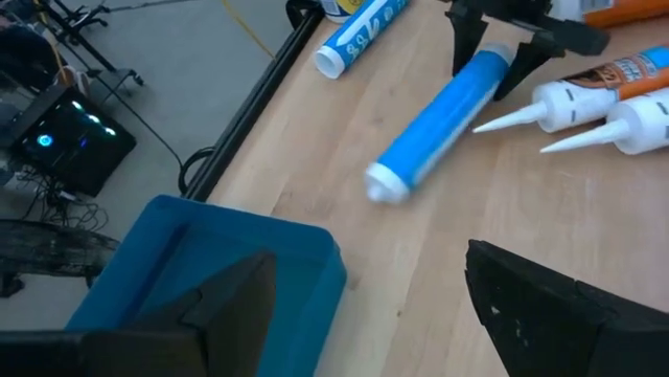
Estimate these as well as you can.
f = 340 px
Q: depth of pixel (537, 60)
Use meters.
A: Looking through the camera, pixel (537, 60) is about 0.338 m away.
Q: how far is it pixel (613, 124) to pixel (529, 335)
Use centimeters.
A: The real-world distance between pixel (613, 124) and pixel (529, 335) is approximately 32.3 cm.
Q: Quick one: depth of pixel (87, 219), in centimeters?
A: The z-distance from the camera to pixel (87, 219) is 201.8 cm.
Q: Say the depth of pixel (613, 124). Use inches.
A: Along the camera's viewing axis, pixel (613, 124) is 12.0 in out.
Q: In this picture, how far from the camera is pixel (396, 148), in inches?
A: Measured from the camera, pixel (396, 148) is 13.1 in away.
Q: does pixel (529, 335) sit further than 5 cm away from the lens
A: Yes
